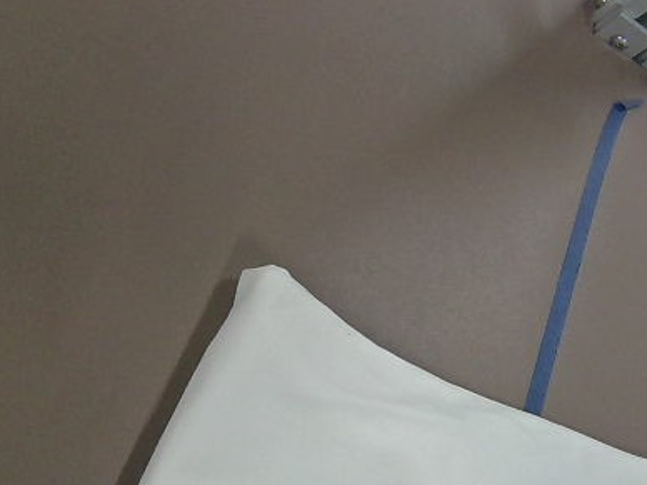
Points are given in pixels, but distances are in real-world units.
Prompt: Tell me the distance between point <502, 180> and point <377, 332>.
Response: Just about 4.2 inches.

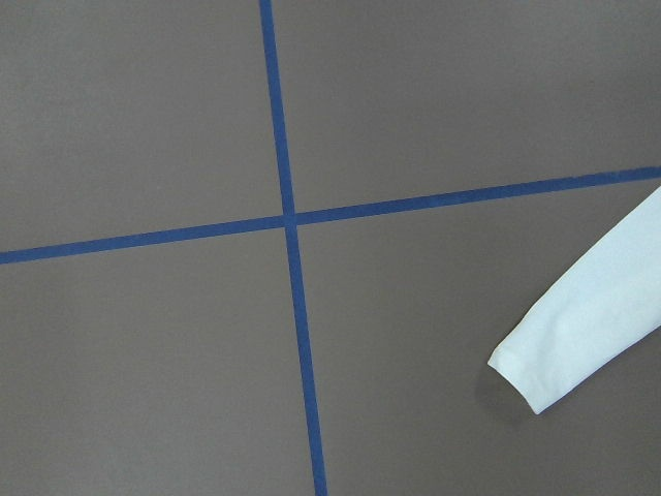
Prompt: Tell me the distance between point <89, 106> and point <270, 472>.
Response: Just about 13.3 inches.

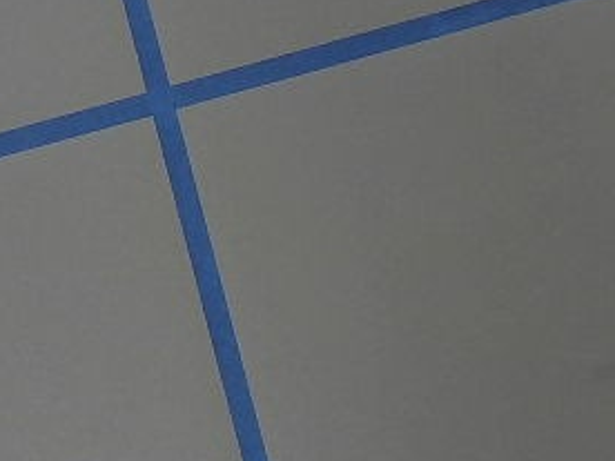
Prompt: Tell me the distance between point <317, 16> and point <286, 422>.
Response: Just about 6.5 inches.

